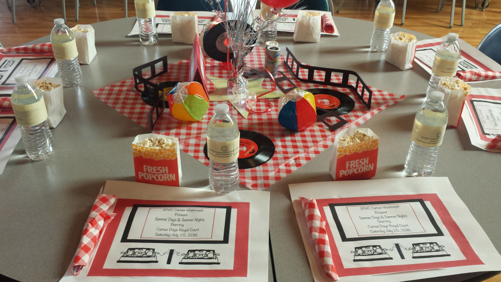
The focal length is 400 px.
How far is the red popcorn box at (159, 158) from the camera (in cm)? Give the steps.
Edge pixels: (156, 133), (156, 184)
Actual size: about 13.1 cm
Size in the image = 184 - 133 = 51 px
Depth = focal length * actual size / size in the image = 400 * 13.1 / 51 = 102.7 cm
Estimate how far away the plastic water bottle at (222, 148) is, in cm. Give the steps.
Edge pixels: (222, 103), (222, 193)
Actual size: about 22.5 cm
Size in the image = 193 - 103 = 90 px
Depth = focal length * actual size / size in the image = 400 * 22.5 / 90 = 100.0 cm
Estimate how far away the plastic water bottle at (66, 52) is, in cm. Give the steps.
Edge pixels: (58, 18), (72, 87)
Actual size: about 25.9 cm
Size in the image = sqrt((72 - 58)^2 + (87 - 18)^2) = 70 px
Depth = focal length * actual size / size in the image = 400 * 25.9 / 70 = 148.0 cm
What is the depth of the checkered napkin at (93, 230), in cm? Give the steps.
Edge pixels: (111, 194), (76, 275)
Actual size: about 19.8 cm
Size in the image = sqrt((111 - 76)^2 + (275 - 194)^2) = 88 px
Depth = focal length * actual size / size in the image = 400 * 19.8 / 88 = 90.0 cm
